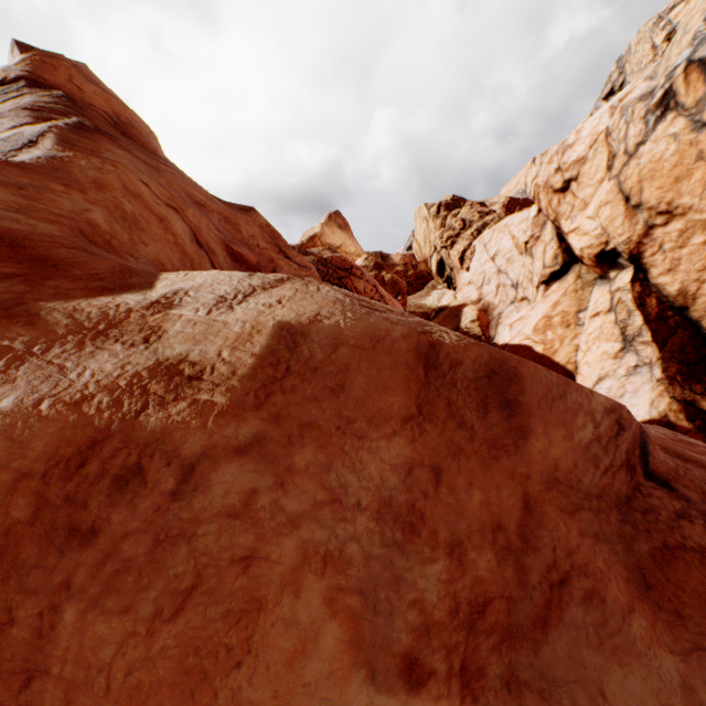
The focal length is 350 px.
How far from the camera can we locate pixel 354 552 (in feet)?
5.41

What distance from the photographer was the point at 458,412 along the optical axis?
2.34 metres

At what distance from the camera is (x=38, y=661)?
137 centimetres

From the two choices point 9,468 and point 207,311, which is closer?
point 9,468

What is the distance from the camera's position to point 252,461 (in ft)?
5.66

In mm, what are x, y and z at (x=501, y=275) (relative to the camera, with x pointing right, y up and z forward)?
(16550, 8675, 39375)

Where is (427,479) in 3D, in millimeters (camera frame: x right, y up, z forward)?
(429, -728, 2033)

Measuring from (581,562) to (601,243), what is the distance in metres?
20.2

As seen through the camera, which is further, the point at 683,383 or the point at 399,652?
the point at 683,383

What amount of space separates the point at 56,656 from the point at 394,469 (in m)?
1.59

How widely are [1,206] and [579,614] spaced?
5.70 meters

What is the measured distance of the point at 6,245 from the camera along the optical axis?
2.80 m

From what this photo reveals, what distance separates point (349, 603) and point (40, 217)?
14.7ft

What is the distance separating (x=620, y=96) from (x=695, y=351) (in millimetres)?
13075

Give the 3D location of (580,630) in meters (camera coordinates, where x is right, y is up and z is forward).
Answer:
(1.31, -1.60, 2.03)

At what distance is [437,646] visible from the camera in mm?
1696

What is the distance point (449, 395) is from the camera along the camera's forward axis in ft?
7.75

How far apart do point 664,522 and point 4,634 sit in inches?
160

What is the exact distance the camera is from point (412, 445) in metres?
2.06

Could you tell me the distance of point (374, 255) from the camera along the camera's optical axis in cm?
7956

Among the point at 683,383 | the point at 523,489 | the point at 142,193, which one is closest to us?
the point at 523,489

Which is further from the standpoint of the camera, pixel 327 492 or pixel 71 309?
pixel 71 309

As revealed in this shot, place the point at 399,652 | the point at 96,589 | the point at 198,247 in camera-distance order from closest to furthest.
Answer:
the point at 96,589 → the point at 399,652 → the point at 198,247
